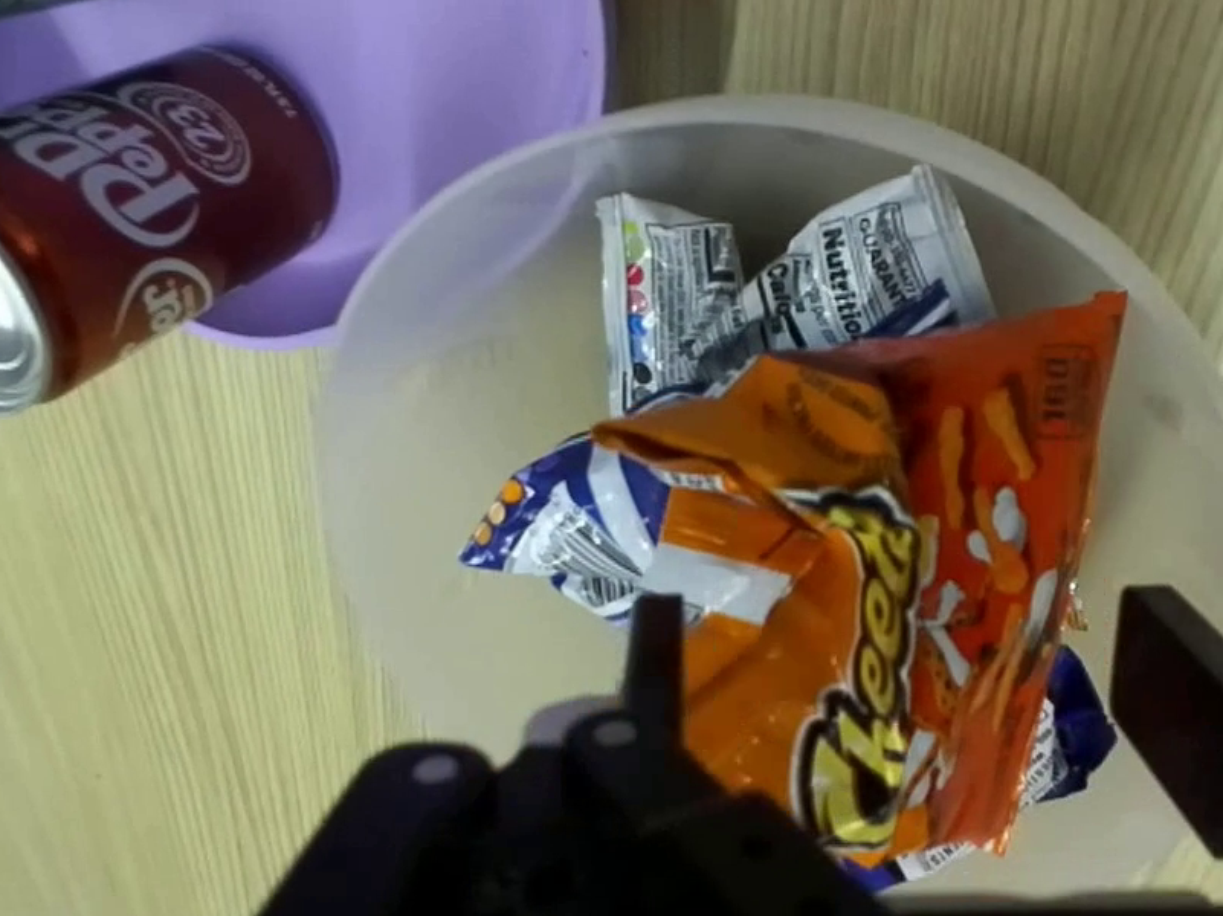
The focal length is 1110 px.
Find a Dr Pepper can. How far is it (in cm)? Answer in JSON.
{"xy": [40, 234], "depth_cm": 22.3}
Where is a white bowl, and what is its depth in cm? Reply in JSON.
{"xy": [467, 379], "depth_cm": 27.6}
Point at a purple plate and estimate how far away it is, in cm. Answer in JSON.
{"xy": [440, 74], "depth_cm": 28.0}
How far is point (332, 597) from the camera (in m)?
0.410
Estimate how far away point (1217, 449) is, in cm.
19.2
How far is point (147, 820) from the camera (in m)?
0.546
